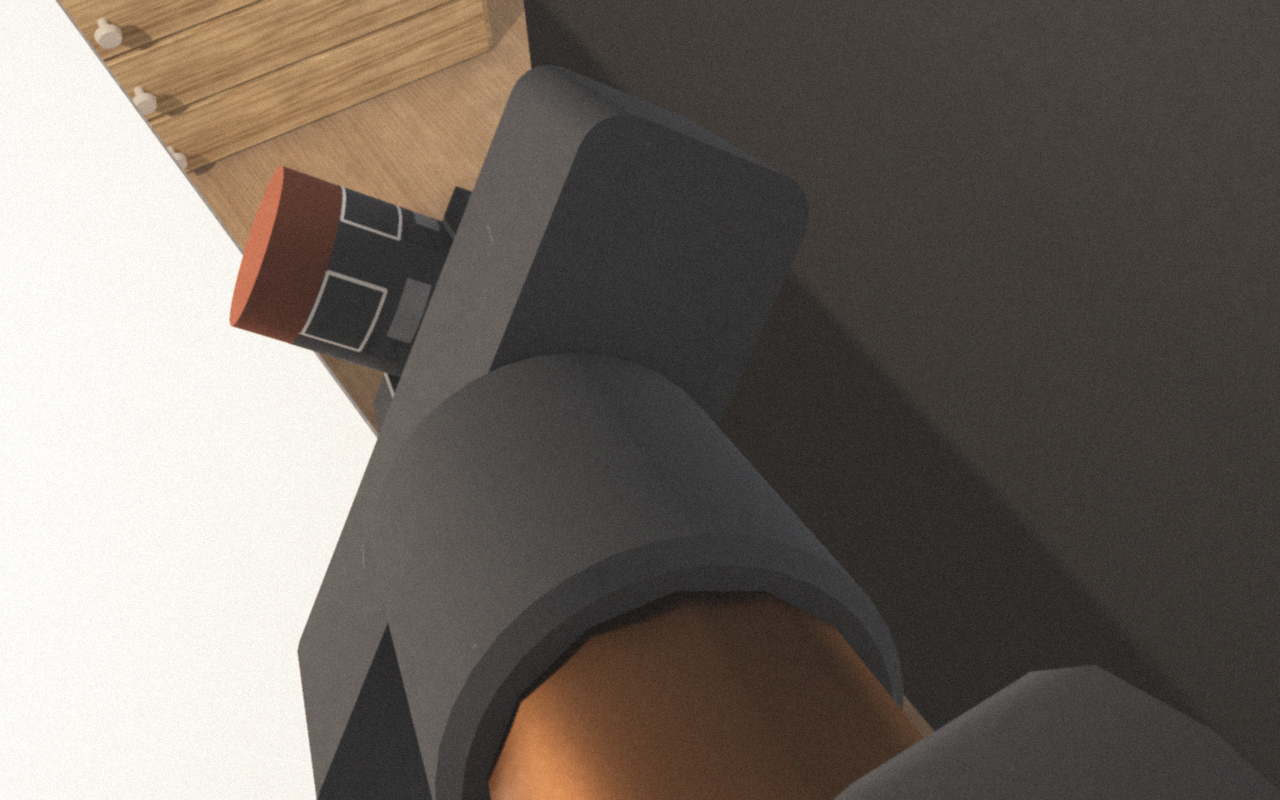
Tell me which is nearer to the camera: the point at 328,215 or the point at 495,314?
the point at 495,314

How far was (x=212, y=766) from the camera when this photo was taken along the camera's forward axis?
0.638 metres

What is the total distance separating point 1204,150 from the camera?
0.627 metres

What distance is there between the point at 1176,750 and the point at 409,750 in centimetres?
17.8

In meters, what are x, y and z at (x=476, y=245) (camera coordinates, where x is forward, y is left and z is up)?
(0.274, 0.032, 0.030)

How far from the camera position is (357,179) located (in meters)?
1.742

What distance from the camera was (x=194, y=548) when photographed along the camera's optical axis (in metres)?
0.682

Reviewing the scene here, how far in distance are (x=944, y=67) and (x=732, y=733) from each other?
662 millimetres

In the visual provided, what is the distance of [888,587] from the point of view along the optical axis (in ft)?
4.318

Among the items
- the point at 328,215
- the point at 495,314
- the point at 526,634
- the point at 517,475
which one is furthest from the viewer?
the point at 328,215

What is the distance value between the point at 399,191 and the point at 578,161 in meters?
1.543

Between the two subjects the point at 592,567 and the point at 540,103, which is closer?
the point at 592,567

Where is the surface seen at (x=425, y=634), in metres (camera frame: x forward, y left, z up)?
(0.198, 0.030, -0.033)

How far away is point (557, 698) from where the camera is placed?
172mm

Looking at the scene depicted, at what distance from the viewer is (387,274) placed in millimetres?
347

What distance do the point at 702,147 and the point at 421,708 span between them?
0.106 metres

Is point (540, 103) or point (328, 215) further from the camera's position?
point (328, 215)

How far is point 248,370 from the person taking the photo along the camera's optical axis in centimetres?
72.3

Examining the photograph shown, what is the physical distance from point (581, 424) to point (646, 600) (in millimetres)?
43

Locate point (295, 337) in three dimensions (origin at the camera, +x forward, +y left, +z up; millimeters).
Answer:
(352, 87, 16)

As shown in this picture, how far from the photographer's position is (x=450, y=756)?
18.0cm

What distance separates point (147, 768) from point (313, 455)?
16.6 cm

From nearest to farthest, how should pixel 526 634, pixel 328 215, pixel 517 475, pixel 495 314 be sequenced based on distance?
pixel 526 634
pixel 517 475
pixel 495 314
pixel 328 215
